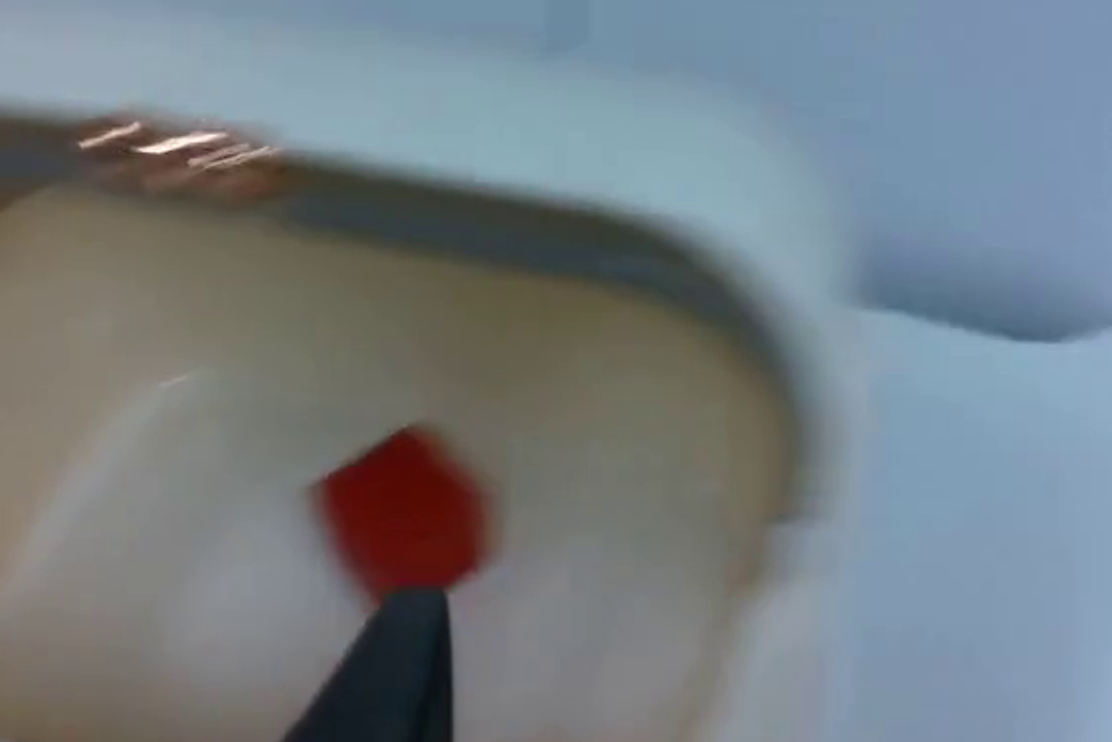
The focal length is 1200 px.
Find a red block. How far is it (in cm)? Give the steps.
Pixel: (400, 509)
Edge pixels: (338, 552), (475, 484)
Span in the image = sqrt((475 - 338)^2 + (552 - 484)^2) = 153 px
Actual span ≈ 6.1 cm
Depth = focal length * actual span / span in the image = 1200 * 6.1 / 153 = 47.8 cm
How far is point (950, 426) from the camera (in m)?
0.526
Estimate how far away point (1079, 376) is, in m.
0.540
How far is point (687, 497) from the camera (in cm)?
50.4
